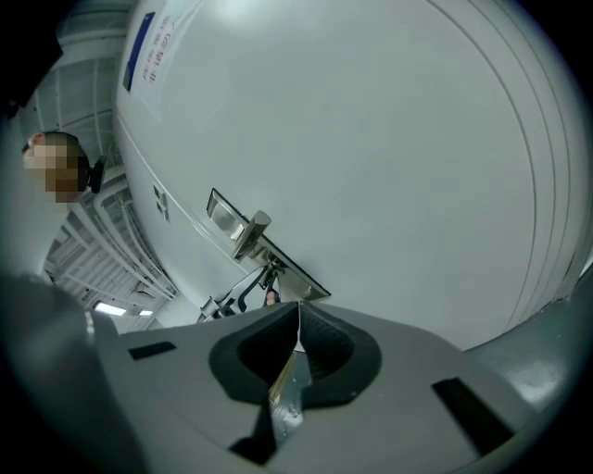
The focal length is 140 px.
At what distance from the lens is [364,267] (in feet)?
0.72

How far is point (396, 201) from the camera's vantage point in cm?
15.0

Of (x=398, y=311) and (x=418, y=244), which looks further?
(x=398, y=311)

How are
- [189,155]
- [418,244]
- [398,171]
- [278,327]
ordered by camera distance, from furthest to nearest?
[189,155]
[418,244]
[398,171]
[278,327]

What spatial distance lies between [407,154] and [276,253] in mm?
256

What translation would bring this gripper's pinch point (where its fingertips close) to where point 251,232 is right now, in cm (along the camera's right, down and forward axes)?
(-5.2, -5.5, 6.9)

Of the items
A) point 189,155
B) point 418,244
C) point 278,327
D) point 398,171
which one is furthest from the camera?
point 189,155

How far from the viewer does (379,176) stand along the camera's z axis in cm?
14.3

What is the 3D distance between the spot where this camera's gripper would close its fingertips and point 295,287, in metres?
0.22

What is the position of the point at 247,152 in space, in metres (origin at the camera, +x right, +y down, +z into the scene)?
(-0.074, -0.124, 0.186)

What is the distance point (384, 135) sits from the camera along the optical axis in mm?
118

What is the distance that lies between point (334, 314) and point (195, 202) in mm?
388

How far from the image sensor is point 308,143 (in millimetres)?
153

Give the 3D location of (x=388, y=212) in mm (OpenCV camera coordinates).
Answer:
(118, -29, 161)

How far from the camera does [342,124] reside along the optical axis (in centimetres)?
12.6

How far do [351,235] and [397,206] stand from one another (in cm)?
7.4

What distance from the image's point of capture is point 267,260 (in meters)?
0.29

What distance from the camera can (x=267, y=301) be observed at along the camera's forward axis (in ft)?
0.81

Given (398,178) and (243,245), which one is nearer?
(398,178)

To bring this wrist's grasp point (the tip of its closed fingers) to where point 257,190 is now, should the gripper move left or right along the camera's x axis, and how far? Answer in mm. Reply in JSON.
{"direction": "left", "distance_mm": 58}

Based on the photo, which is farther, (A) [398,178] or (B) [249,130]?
(B) [249,130]

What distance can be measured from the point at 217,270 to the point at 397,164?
2.292ft

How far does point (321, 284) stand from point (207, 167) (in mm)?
338

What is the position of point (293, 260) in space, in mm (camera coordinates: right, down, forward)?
(-8, 53, 280)

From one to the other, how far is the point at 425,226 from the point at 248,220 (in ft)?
0.95

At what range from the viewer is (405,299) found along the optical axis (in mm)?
223

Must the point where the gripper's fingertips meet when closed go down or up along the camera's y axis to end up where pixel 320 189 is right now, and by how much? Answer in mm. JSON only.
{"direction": "up", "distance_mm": 114}
